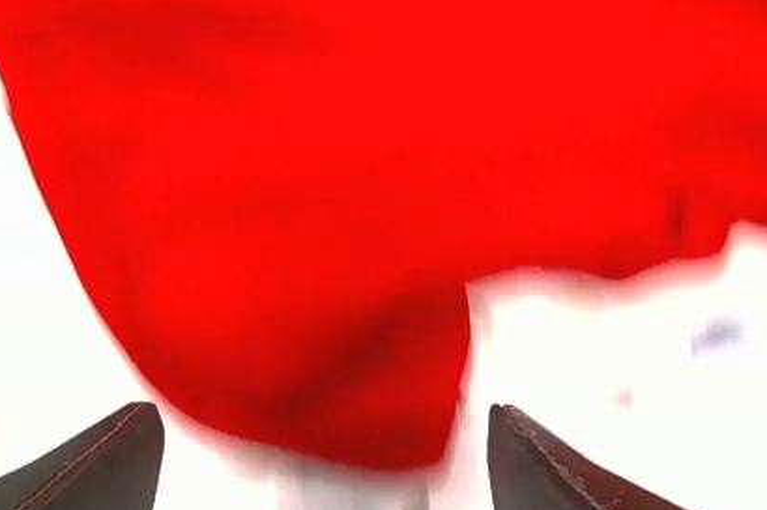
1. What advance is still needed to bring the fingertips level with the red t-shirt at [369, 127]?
~3.3 in
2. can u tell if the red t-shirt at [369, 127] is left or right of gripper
right
